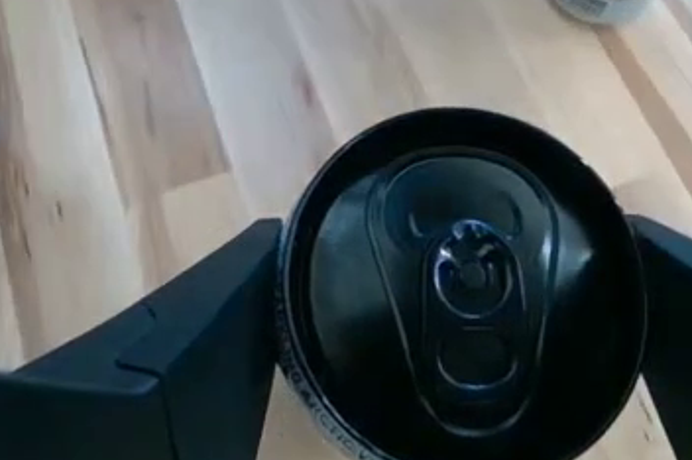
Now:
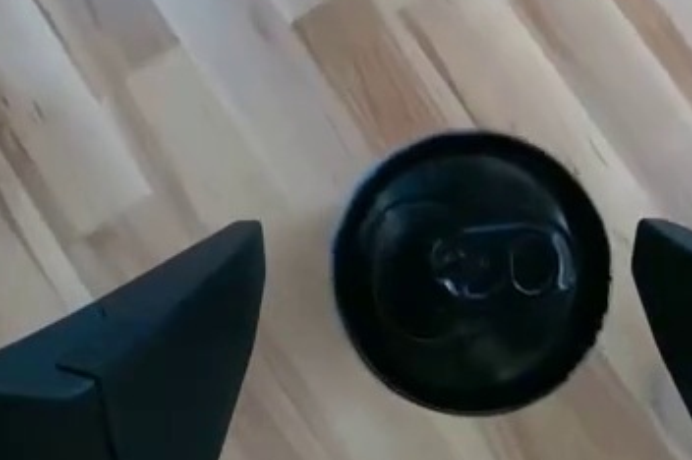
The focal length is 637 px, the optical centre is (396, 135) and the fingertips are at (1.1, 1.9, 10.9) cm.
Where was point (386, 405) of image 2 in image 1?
out of view
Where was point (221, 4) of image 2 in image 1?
[283, 139]
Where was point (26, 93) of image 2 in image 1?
[52, 185]
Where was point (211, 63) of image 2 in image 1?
[258, 198]
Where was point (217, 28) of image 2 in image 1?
[274, 162]
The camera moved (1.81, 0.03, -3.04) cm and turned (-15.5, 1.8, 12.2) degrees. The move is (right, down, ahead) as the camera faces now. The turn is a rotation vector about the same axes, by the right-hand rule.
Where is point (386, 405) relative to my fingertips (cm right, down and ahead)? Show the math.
Match in image 1: out of view, so can't triangulate
Estimated depth ≈ 26.7 cm
Right of the camera = (x − centre x) × depth ÷ focal length = (386 − 396) × 26.7 ÷ 637 = -0.4 cm
Down from the camera = (y − centre y) × depth ÷ focal length = (405 − 135) × 26.7 ÷ 637 = 11.3 cm
From the fingertips = (right, down, depth) − fingertips = (-0.4, 11.3, 26.7) − (1.1, 1.9, 10.9) = (-1.5, 9.4, 15.8) cm
Would the fingertips close on that exact spot? no
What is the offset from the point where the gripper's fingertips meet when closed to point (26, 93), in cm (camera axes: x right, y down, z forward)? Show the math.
Match in image 1: (52, 185)
Lens distortion: small
Corrected for the turn = (52, 185) rotated by (15.5, -1.8, -12.2) degrees = (26, 88)
Parallax in y = 88 − 93 = -5 px, too small to triangulate
Estimated depth ≈ 27.4 cm
Right of the camera ≈ -16.1 cm
Down from the camera ≈ -1.8 cm
From the fingertips = (right, down, depth) − fingertips = (-16.1, -1.8, 27.4) − (1.1, 1.9, 10.9) = (-17.2, -3.7, 16.5) cm
Would the fingertips close on that exact spot? no
